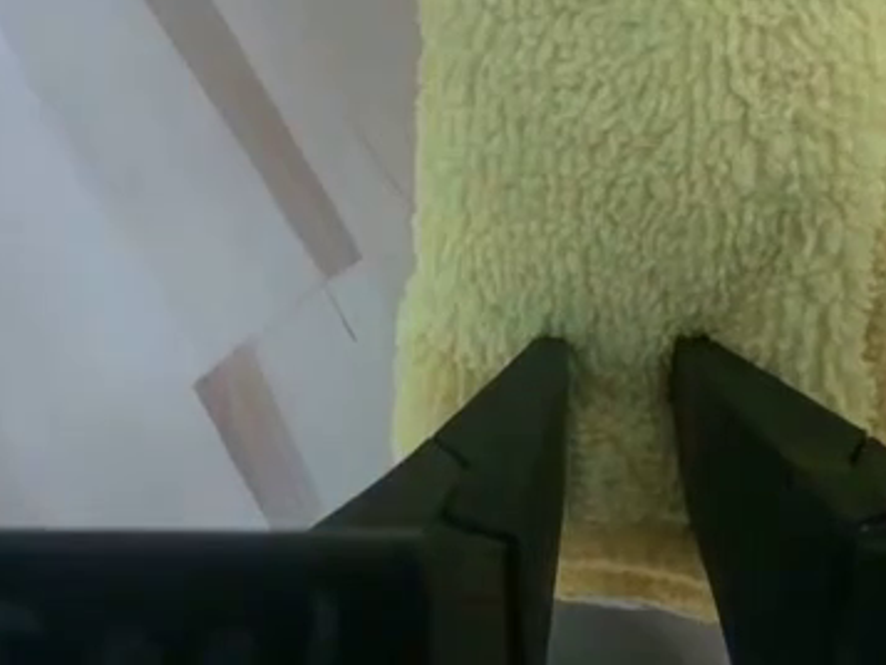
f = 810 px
Q: To reach the yellow towel @ (879, 88), how far do I go left or right, up or down, forward or back in millimetres?
A: right 32 mm, up 37 mm and forward 5 mm
